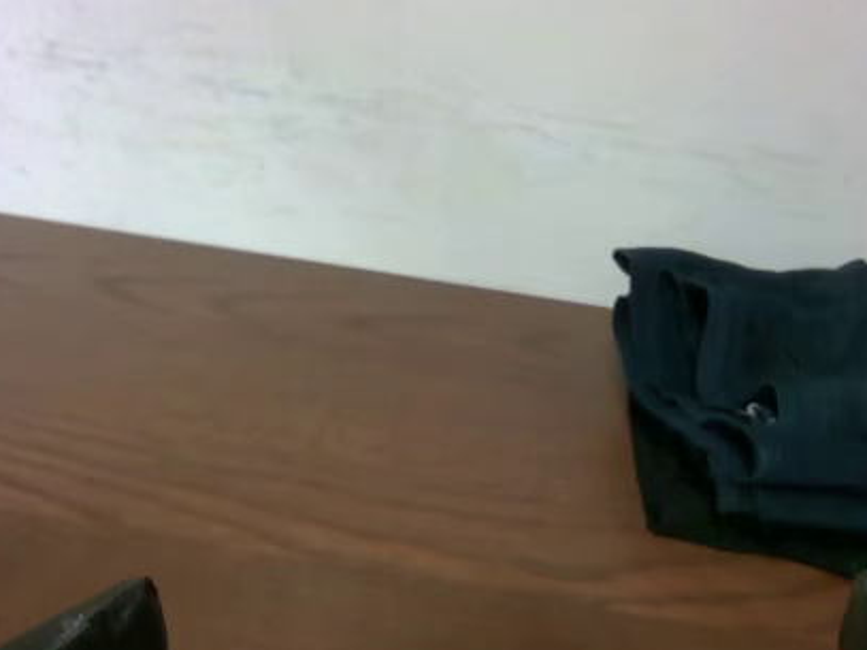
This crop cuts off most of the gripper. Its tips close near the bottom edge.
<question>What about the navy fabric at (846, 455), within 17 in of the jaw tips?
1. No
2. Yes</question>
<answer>2</answer>
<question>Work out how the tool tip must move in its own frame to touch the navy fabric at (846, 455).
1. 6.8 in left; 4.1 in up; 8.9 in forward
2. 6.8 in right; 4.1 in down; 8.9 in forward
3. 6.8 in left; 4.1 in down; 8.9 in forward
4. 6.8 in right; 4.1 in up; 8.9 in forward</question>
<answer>2</answer>
